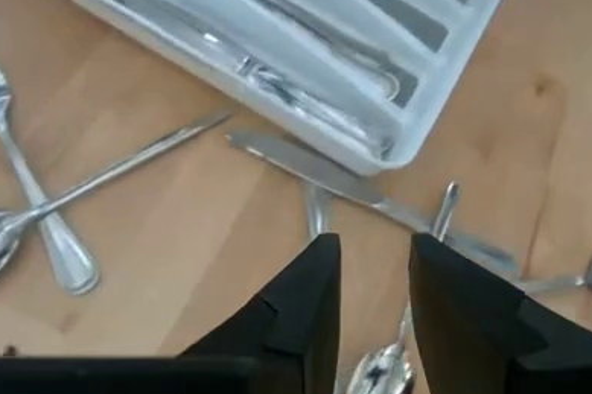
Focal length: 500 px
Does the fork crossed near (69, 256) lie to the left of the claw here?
Yes.

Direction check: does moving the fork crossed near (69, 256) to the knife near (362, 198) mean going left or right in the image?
right

